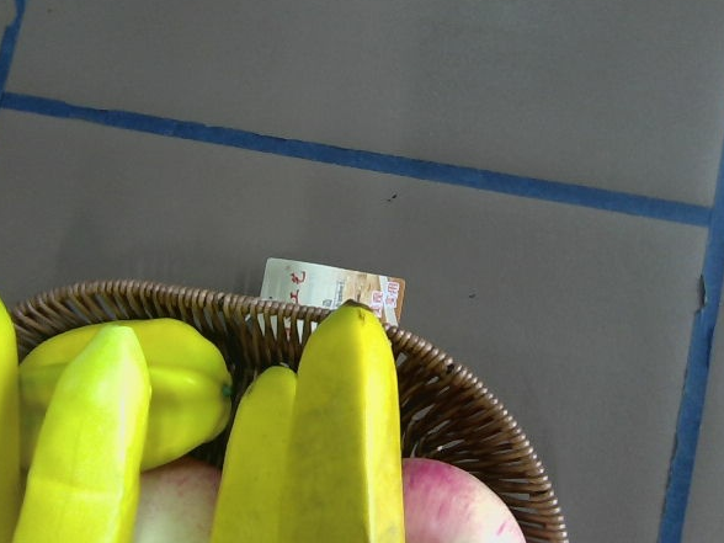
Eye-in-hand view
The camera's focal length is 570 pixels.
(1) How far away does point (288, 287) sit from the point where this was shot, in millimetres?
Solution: 286 mm
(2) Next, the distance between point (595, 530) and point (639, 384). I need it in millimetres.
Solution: 71 mm
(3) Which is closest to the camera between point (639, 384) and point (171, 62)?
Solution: point (639, 384)
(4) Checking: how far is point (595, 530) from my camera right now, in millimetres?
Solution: 269 mm
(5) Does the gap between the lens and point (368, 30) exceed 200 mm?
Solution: yes
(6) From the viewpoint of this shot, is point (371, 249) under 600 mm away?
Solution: yes
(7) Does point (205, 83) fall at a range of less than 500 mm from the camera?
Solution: yes
